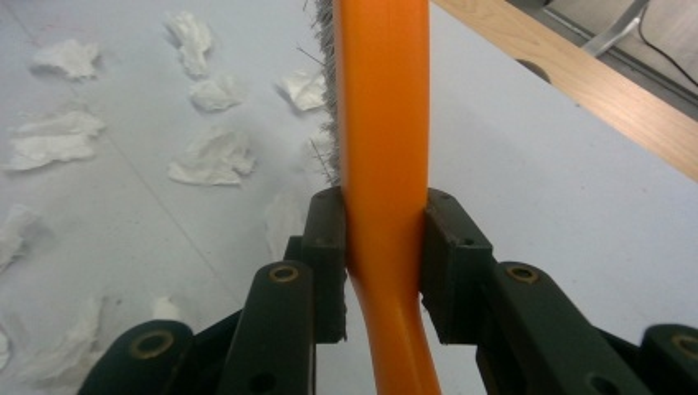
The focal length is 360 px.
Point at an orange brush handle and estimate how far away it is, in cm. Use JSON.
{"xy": [381, 27], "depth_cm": 8.2}
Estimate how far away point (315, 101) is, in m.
0.261
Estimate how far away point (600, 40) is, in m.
1.324
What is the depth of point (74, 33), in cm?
28.2
